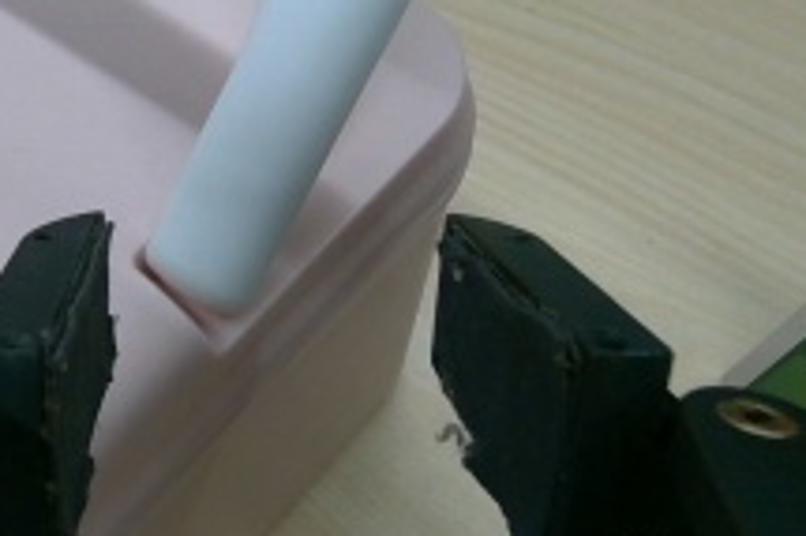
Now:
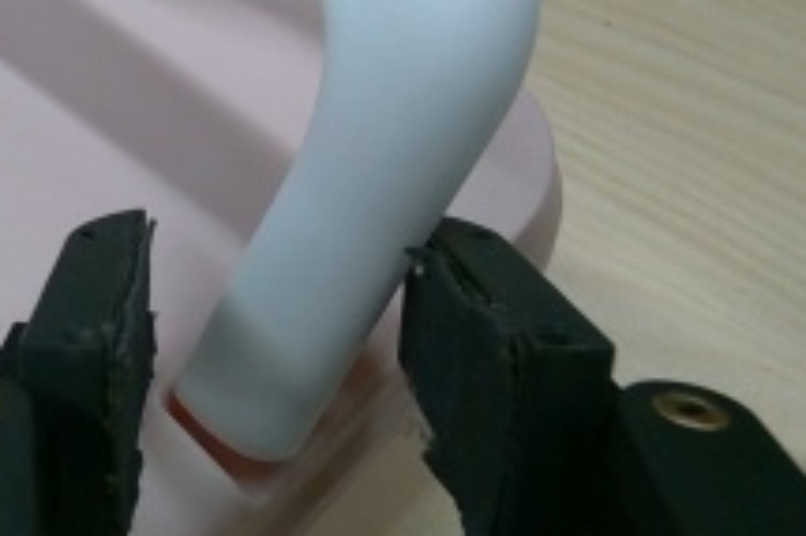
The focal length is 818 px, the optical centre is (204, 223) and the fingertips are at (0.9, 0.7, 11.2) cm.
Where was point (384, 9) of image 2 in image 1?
out of view
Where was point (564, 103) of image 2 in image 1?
[493, 81]
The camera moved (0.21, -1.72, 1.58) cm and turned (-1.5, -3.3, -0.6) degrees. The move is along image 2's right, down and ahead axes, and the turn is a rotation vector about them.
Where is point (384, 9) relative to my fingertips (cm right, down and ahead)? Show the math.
Match in image 1: out of view, so can't triangulate
Depth ≈ 7.6 cm
Right of the camera = (x − centre x) × depth ÷ focal length = (384 − 204) × 7.6 ÷ 818 = 1.7 cm
Down from the camera = (y − centre y) × depth ÷ focal length = (9 − 223) × 7.6 ÷ 818 = -2.0 cm
Offset = (right, down, depth) − fingertips = (1.7, -2.0, 7.6) − (0.9, 0.7, 11.2) = (0.8, -2.7, -3.6) cm
Is that point where the fingertips would close? no
